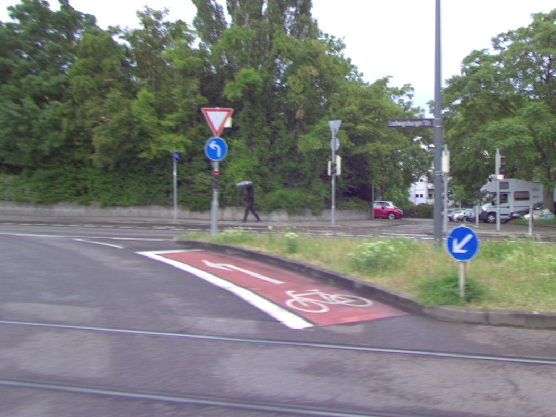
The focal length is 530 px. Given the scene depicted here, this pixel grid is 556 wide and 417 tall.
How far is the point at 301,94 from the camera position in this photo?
24797 millimetres

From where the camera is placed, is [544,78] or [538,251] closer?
[538,251]

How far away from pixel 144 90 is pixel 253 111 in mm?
5145

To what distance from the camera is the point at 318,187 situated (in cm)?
2534

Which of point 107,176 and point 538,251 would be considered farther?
point 107,176

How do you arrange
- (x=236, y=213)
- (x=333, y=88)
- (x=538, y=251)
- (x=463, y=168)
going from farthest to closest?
(x=463, y=168) → (x=333, y=88) → (x=236, y=213) → (x=538, y=251)

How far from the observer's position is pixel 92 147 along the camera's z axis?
84.6 feet

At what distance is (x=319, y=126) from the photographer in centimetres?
2497

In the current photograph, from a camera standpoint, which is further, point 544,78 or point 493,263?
point 544,78

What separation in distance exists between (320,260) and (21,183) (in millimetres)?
21916

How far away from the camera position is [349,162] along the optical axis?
28.1m

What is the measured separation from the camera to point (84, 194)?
85.4 ft

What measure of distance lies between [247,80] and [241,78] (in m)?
0.32

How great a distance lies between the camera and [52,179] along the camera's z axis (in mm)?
26386

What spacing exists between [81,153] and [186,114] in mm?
5103

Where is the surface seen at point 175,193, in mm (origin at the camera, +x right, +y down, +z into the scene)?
(-4205, -600, 22318)

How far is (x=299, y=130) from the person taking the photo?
2672 cm

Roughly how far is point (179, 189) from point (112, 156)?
3241 millimetres

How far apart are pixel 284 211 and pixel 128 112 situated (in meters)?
8.17

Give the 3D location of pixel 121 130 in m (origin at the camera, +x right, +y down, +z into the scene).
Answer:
(-6.65, -3.26, 23.15)

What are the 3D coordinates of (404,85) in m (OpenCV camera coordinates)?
(11.85, -11.13, 48.27)

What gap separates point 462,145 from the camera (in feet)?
109

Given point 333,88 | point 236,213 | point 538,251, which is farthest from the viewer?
point 333,88
